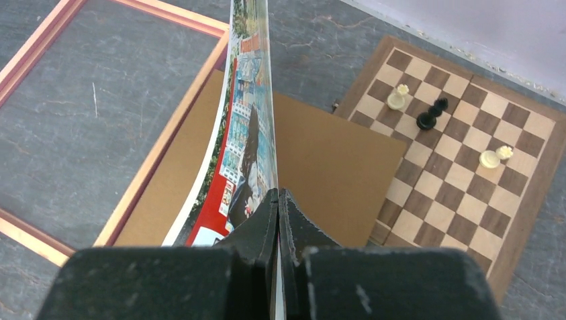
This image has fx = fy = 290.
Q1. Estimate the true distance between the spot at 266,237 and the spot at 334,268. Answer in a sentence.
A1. The vector from the spot at 266,237 to the spot at 334,268 has a length of 2.1 in.

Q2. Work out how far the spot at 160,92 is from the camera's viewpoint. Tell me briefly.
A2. The spot at 160,92 is at a depth of 18.7 in.

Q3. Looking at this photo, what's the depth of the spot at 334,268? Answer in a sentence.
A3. In camera coordinates, the spot at 334,268 has a depth of 1.2 in.

